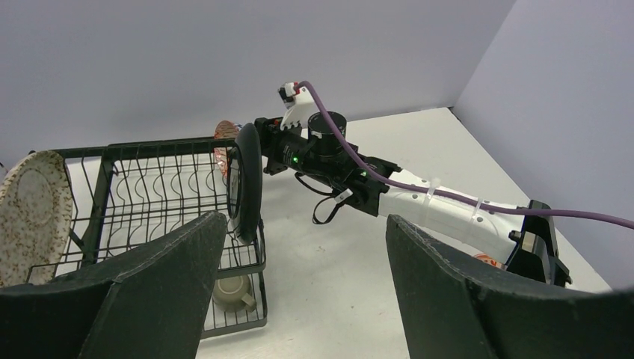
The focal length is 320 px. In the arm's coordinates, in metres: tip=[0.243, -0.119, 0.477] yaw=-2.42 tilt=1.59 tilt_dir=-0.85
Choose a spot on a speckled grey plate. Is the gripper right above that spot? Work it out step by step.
Speckled grey plate: pixel (33, 217)
Where the gripper would land: below the picture
Error right in the picture ≈ -0.276 m
Error up in the picture ≈ 0.112 m
Picture right, in the arm's axes = (cos(yaw), sin(yaw)) = (cos(-2.42), sin(-2.42)) = (-0.751, -0.661)
Picture up, in the arm's axes = (-sin(yaw), cos(yaw)) = (0.661, -0.751)
Move = error right × picture right + error up × picture up = -0.276 × (-0.751, -0.661) + 0.112 × (0.661, -0.751) = (0.281, 0.098) m
New position = tip + move = (0.243, -0.119) + (0.281, 0.098) = (0.524, -0.021) m
Length of the move = √(0.281² + 0.098²) = 0.298 m
Lined up (within 0.02 m)? 0.298 ≥ 0.02, so no
